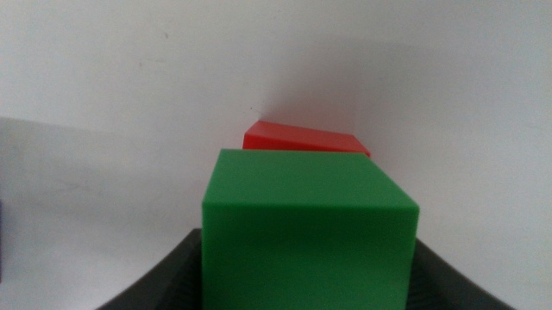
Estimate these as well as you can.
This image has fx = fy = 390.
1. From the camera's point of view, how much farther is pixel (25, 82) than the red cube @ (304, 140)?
1.3 inches
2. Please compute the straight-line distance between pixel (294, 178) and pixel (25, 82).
6.3 inches
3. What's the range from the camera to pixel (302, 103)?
7.6 inches
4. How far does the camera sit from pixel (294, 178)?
4.7 inches
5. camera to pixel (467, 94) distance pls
7.3 inches
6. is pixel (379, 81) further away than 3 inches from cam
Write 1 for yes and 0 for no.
1
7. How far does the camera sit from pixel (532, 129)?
7.4 inches
